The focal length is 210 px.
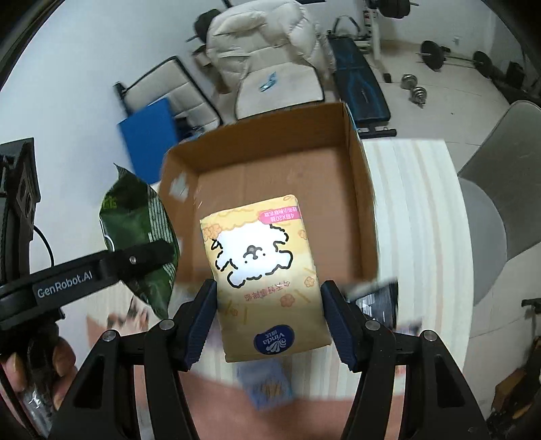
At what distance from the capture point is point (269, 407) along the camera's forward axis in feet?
0.85

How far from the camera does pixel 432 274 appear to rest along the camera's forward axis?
25.1cm

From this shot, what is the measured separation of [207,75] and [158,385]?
6.603 ft

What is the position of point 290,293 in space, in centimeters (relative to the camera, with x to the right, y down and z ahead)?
(1.2, 3.5, 10.9)

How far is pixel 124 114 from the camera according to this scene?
29.40 inches

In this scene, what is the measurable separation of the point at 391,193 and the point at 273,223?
0.28 meters

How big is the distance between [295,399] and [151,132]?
3.499 feet

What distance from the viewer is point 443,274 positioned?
0.24 m

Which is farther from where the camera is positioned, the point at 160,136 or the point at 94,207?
the point at 160,136

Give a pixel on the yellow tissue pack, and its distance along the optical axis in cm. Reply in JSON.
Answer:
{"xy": [260, 271], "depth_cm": 11.3}

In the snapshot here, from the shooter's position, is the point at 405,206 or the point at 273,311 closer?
the point at 273,311

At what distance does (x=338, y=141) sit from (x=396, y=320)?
31.2cm

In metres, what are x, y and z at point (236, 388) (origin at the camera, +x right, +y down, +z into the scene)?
(-0.064, 0.307, 0.313)

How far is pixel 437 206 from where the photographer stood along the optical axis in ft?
0.88

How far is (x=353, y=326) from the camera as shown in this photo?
0.07 metres

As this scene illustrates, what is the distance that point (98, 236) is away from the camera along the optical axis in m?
0.58

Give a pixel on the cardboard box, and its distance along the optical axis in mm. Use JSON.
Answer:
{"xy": [271, 190], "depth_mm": 371}

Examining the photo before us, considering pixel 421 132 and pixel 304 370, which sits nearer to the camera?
pixel 304 370

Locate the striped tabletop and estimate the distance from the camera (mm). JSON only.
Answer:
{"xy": [416, 210], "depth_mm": 282}

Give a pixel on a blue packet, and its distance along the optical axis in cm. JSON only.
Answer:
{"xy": [265, 386], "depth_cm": 26.8}

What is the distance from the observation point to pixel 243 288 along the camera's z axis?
0.362ft
